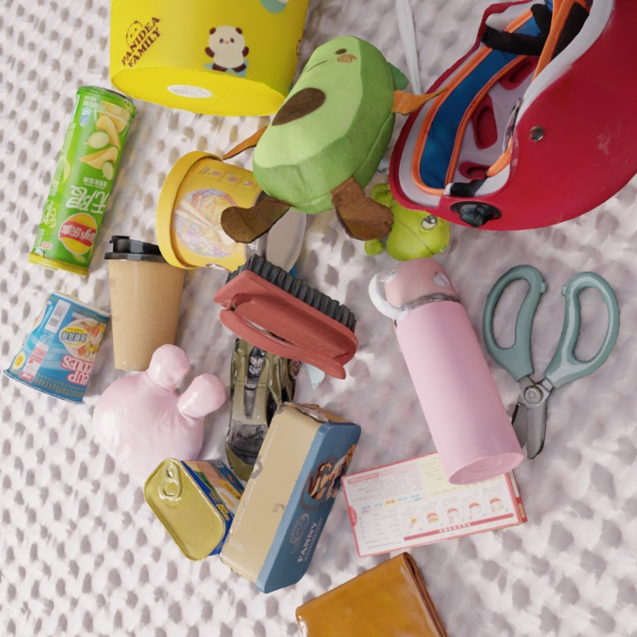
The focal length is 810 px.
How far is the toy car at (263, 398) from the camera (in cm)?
82.2
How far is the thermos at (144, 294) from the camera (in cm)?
88.4
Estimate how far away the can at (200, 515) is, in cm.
81.1
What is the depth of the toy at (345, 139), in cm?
72.1
